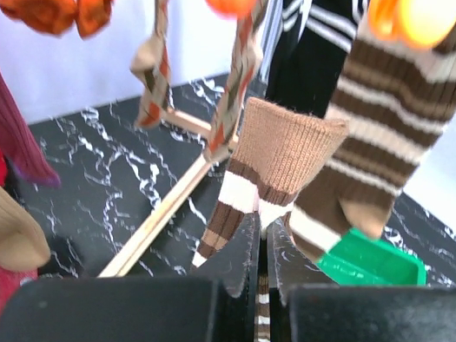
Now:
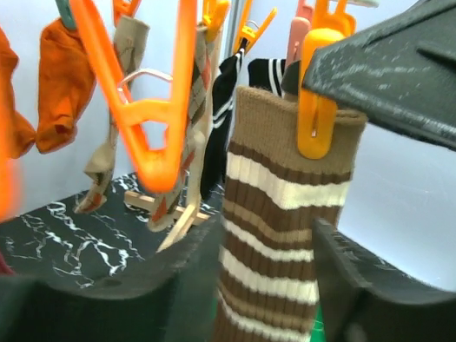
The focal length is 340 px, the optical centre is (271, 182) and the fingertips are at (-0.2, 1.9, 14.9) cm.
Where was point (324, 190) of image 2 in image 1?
out of view
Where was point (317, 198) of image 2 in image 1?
[453, 67]
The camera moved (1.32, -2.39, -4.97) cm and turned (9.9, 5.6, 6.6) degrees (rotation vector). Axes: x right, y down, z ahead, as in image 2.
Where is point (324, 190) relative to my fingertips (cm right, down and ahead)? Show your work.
Same point in image 1: out of view, so can't triangulate
Estimated depth: about 13.7 cm
Right of the camera = (x - centre x) * depth / focal length = (324 - 271) * 13.7 / 340 = 2.1 cm
Down from the camera = (y - centre y) * depth / focal length = (190 - 182) * 13.7 / 340 = 0.3 cm
From the fingertips = (right, down, depth) - fingertips = (2.1, 0.3, 13.7) - (-0.2, 1.9, 14.9) = (2.3, -1.6, -1.2) cm
If I closed now, would that point be between the fingertips? no
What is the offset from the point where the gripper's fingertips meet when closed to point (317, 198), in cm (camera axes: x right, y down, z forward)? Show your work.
Same point in image 1: (453, 67)
Lens distortion: small
With the camera's turn undone = (453, 67) rotated by (-9.9, -5.6, -6.6) degrees = (396, 116)
Parallax in y = 116 - 198 = -82 px
Pixels from centre = 116 - 182 = -66 px
Depth = (focal length * move down - pixels from centre * move ahead) / parallax = (340 * (-2.39) - (-66) * (-4.97)) / (-82) = (-812.6 - 328.02) / (-82) = -1140.62 / (-82) = 13.9 cm
Right of the camera = (x - centre x) * depth / focal length = (317 - 271) * 13.9 / 340 = 1.9 cm
Down from the camera = (y - centre y) * depth / focal length = (198 - 182) * 13.9 / 340 = 0.7 cm
From the fingertips = (right, down, depth) - fingertips = (1.9, 0.7, 13.9) - (-0.2, 1.9, 14.9) = (2.1, -1.2, -1.0) cm
If I closed now, would that point be between the fingertips? maybe
